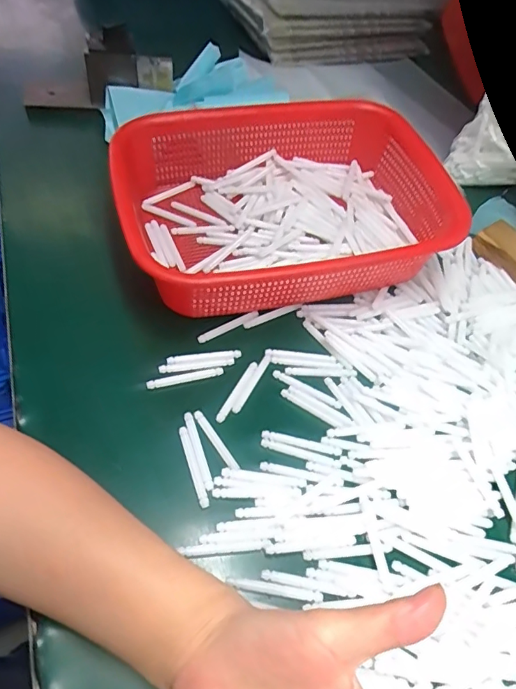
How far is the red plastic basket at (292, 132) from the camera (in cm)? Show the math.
Opposite edges: (121, 228), (458, 185)
Physical span ≈ 31.2 cm
Apparent span = √((458 - 121)² + (228 - 185)²) = 340 px
Focal length ≈ 490 px
Depth = focal length · physical span / apparent span = 490 · 31.2 / 340 = 45.0 cm
